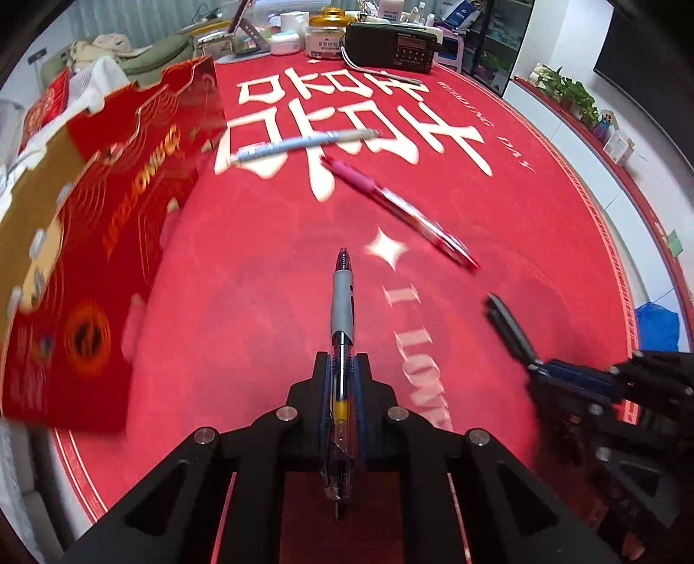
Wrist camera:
- range to point 514,131: 11 inches
- point 483,123 depth: 10 inches
- point 283,360 distance from lens: 5 inches
- point 398,238 depth value: 6 inches
- point 250,192 / point 514,131 distance: 14 inches
